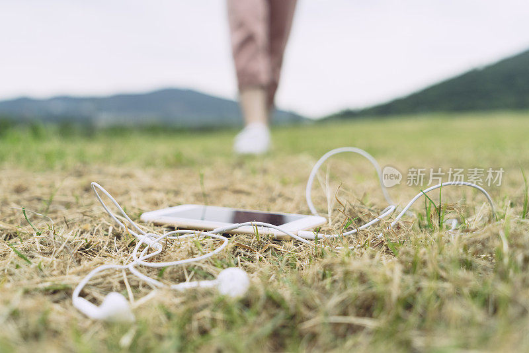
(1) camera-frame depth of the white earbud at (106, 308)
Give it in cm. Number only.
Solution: 27.2
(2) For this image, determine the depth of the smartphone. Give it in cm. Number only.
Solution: 40.9
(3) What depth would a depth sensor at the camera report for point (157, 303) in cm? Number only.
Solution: 28.9
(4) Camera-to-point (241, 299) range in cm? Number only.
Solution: 29.0
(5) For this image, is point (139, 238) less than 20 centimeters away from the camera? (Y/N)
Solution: N
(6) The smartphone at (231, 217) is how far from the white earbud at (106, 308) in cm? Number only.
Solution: 15.2
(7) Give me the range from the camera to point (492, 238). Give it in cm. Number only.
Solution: 31.2
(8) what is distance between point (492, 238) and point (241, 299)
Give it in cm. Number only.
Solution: 15.1
